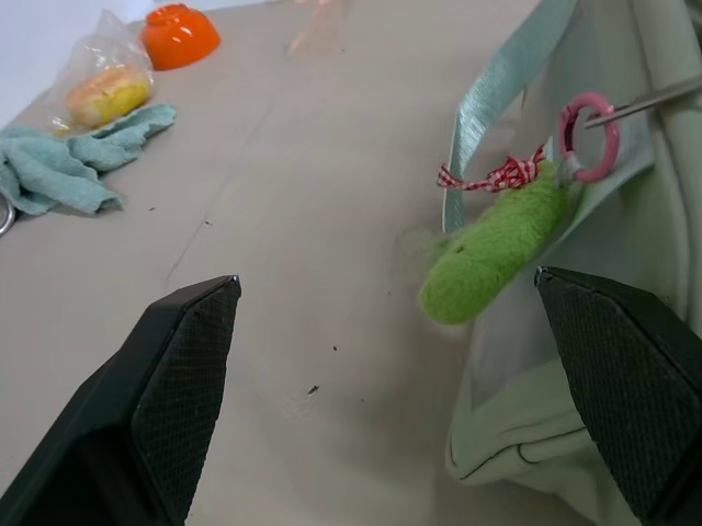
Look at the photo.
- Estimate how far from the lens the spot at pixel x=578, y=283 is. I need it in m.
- approximately 0.084 metres
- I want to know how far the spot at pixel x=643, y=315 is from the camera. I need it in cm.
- approximately 6.9 centimetres
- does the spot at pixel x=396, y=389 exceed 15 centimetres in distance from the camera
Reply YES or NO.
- YES
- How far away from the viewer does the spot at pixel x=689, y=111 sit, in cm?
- approximately 8.1 centimetres
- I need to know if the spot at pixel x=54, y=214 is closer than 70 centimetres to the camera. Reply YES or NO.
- YES
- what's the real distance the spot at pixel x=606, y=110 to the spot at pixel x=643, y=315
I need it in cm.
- approximately 4.7 centimetres
